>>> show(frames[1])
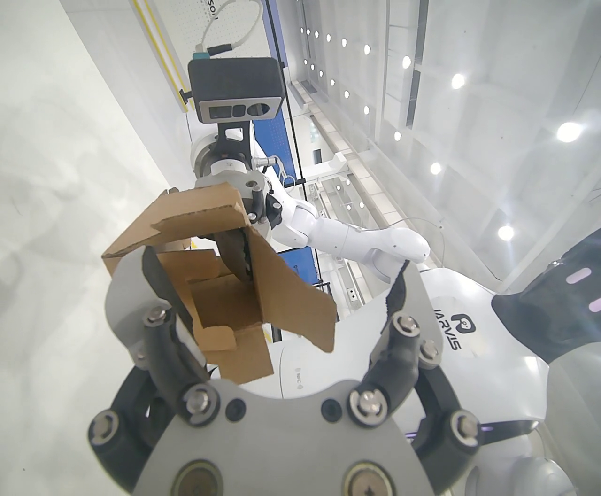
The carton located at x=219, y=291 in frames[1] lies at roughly 0.6 ft from the camera.
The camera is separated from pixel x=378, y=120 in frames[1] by 16.5 ft.
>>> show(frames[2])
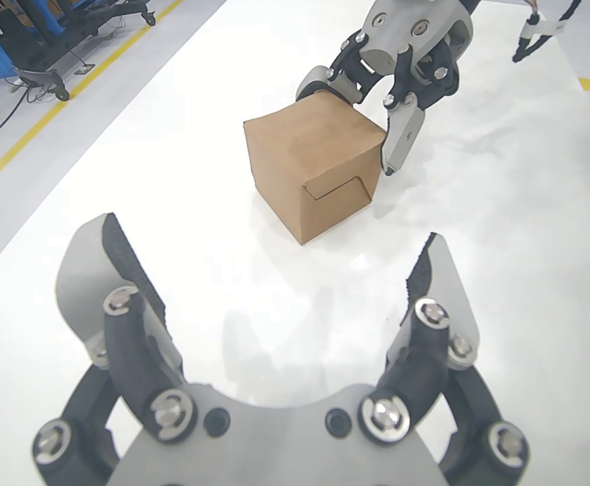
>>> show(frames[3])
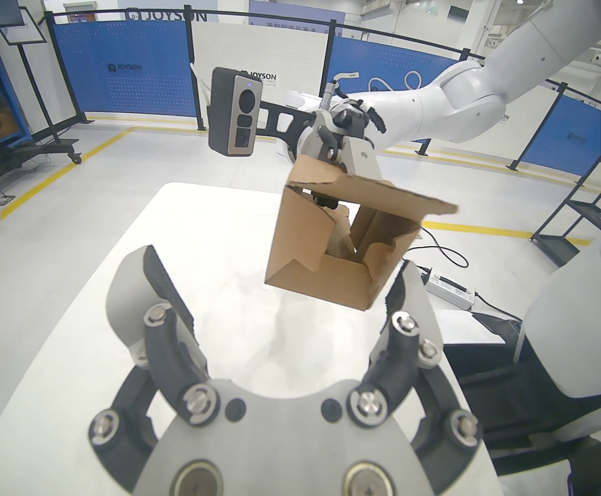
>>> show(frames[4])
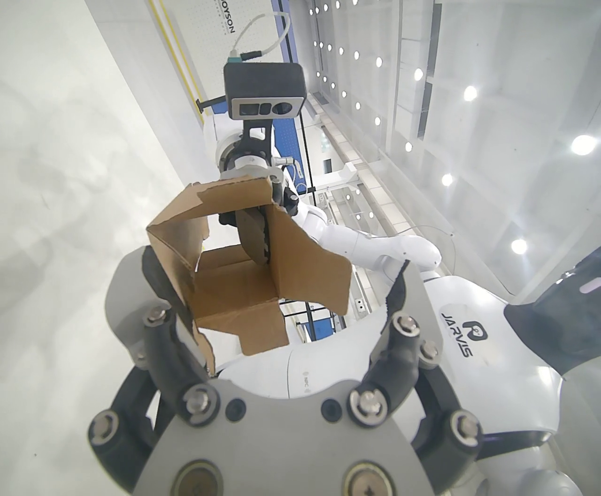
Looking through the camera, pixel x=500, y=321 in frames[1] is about 1.1 ft away.
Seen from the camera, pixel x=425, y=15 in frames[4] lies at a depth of 11.0 ft.
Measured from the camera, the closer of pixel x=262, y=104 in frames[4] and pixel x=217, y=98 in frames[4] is pixel x=262, y=104 in frames[4].
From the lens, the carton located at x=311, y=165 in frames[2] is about 0.6 ft away.
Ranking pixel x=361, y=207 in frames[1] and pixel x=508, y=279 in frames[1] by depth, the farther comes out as pixel x=361, y=207 in frames[1].
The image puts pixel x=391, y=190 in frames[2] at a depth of 0.9 ft.
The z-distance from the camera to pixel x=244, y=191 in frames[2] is 0.9 ft.
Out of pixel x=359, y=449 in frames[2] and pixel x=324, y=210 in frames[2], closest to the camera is pixel x=359, y=449 in frames[2].
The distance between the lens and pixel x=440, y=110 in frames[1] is 12.0 ft.
